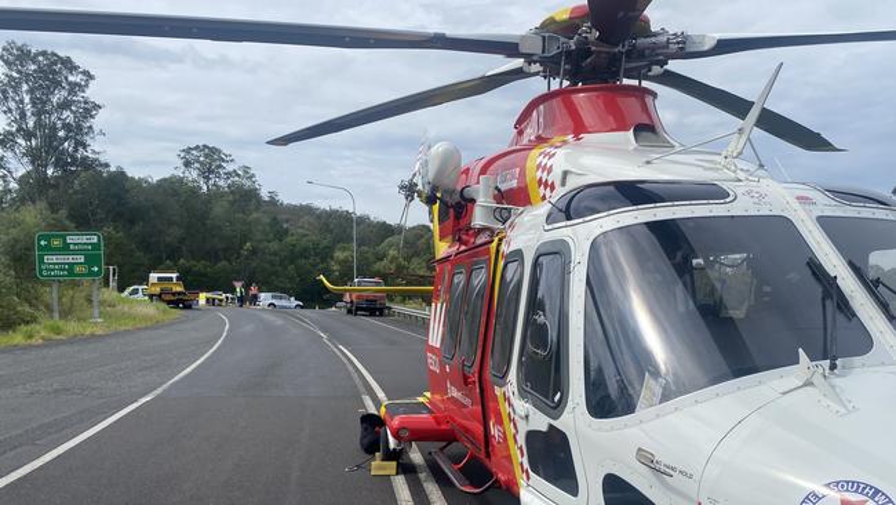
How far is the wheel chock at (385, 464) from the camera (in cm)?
710.9
